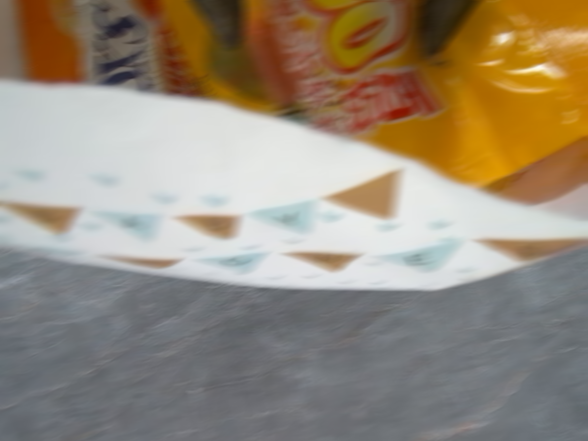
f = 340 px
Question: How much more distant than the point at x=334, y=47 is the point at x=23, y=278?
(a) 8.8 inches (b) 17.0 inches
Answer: a

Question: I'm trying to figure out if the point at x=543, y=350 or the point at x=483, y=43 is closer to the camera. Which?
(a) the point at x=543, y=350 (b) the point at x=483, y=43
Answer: b

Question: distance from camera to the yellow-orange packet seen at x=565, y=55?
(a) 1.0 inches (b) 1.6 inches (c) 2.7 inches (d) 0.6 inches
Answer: c

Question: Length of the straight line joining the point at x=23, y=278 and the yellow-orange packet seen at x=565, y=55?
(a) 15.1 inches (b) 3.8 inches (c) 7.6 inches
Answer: a

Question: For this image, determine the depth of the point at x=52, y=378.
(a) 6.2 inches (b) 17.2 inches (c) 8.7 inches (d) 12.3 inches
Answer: d

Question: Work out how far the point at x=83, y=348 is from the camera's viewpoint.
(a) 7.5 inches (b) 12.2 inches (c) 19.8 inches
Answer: b

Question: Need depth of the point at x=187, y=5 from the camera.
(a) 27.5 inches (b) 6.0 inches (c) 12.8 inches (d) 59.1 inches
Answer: b

